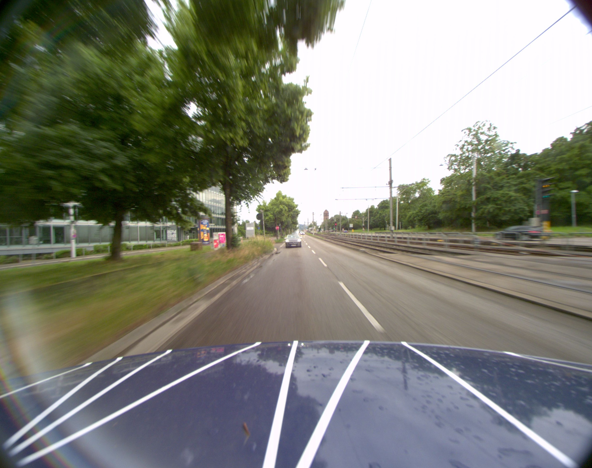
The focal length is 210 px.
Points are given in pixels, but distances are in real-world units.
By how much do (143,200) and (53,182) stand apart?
5.41 meters

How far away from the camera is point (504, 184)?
2840cm

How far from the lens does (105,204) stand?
34.9ft

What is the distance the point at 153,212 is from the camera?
12773 millimetres

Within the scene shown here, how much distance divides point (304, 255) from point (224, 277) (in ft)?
31.6

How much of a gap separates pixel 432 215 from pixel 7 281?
4926cm

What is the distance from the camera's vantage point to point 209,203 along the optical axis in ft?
207

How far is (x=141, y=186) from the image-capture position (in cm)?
1241

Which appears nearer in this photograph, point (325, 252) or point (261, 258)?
point (261, 258)

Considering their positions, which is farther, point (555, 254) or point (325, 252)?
point (325, 252)

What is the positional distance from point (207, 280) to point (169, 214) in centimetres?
998

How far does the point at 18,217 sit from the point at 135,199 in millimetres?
4376

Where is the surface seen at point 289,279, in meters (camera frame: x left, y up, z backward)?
(0.25, -1.65, -7.66)

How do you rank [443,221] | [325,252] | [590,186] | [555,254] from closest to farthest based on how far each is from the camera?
[555,254]
[325,252]
[590,186]
[443,221]

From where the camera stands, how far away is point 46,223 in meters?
11.8

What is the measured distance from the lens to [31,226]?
10.3 m

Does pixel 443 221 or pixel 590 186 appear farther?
pixel 443 221

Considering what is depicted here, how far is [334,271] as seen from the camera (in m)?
8.81

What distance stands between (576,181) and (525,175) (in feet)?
29.6

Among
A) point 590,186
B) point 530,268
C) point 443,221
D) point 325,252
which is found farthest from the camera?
point 443,221

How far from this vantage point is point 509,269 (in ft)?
24.2

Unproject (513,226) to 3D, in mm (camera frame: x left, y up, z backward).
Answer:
(-34875, 1210, -33851)

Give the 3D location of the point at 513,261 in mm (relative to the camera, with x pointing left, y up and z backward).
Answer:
(-9000, -1132, -8708)
